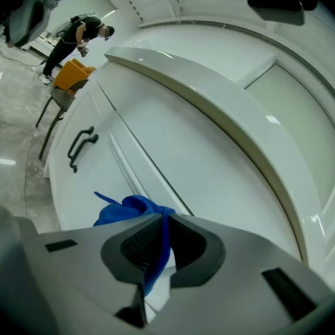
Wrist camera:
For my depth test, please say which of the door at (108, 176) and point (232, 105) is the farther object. The door at (108, 176) is further.
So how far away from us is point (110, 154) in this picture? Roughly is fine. Around 16 cm.
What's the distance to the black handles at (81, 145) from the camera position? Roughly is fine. 17 cm, roughly.
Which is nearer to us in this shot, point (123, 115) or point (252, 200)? Pretty sure it's point (252, 200).
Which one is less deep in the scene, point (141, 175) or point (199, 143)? The closer one is point (199, 143).
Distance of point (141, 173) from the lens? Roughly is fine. Around 14 cm.
